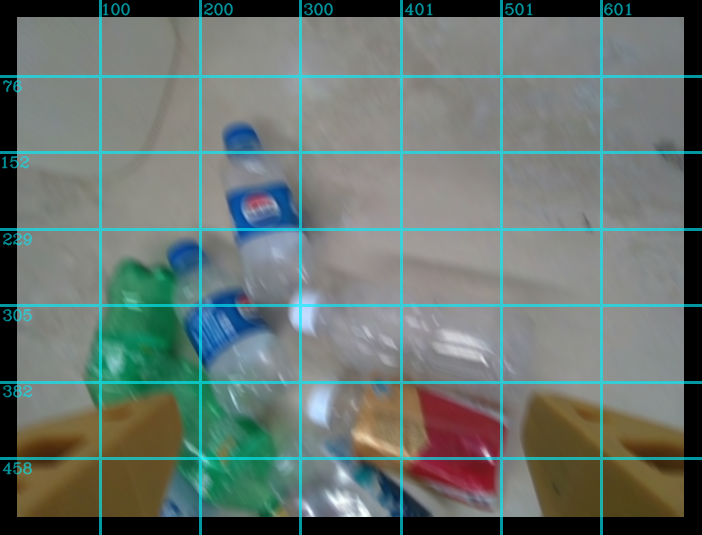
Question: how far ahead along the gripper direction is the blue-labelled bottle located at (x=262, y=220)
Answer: Around 22.3 centimetres to go.

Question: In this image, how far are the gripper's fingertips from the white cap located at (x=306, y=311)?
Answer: The gap is 20.5 centimetres.

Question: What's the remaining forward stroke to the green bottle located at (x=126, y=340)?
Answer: Roughly 19.6 centimetres ahead of the tips.

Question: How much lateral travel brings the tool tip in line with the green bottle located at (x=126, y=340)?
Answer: Estimate: 18.2 centimetres to the left.

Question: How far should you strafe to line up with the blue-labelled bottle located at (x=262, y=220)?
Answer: 6.8 centimetres to the left to line up with the blue-labelled bottle located at (x=262, y=220).

